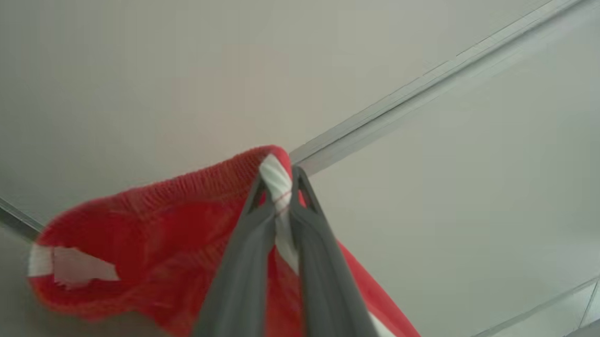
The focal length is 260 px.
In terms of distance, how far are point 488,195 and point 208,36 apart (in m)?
0.683

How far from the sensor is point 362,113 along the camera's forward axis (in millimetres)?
445

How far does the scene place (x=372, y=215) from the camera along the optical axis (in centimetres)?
55.4

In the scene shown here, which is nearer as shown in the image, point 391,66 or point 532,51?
point 391,66

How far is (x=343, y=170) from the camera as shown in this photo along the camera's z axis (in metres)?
0.488

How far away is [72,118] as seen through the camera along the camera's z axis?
33.8 centimetres

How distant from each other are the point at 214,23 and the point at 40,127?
291 mm

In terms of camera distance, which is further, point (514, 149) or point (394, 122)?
point (514, 149)

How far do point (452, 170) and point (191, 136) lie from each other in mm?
523

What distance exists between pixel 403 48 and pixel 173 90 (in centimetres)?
36.3

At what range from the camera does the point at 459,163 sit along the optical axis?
21.72 inches

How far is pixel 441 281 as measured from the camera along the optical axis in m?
0.742

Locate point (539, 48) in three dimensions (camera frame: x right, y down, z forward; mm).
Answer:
(449, -226, 468)

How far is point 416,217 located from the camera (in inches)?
23.26

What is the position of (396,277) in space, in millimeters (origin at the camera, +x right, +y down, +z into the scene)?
(250, 283, 679)

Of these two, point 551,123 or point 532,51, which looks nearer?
point 532,51

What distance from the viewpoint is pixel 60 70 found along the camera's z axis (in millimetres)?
309
